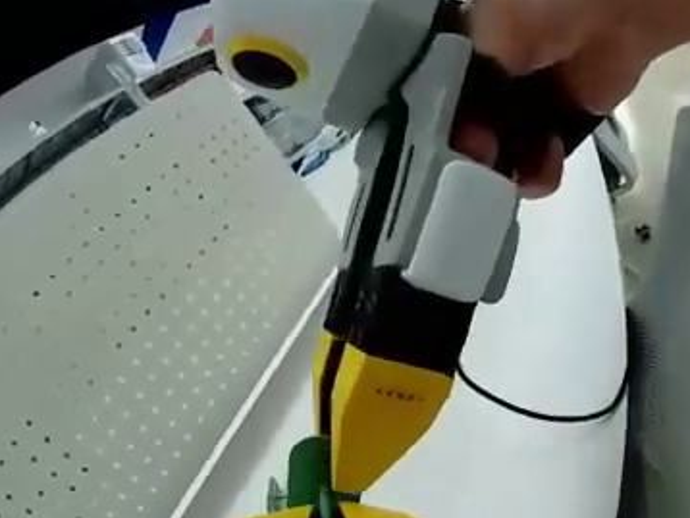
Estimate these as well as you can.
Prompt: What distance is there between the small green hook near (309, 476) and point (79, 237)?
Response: Around 376 mm.

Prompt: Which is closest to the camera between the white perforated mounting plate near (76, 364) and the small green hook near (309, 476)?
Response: The small green hook, by the look of it.

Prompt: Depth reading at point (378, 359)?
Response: Close to 93 mm.

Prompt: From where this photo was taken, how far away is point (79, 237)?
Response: 364 mm or so.

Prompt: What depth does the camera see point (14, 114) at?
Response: I'd estimate 2138 mm.

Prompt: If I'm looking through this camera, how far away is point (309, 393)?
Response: 438 mm.

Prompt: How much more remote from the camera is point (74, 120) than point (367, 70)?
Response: 1955 mm, approximately.

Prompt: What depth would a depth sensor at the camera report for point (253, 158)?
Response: Close to 569 mm.

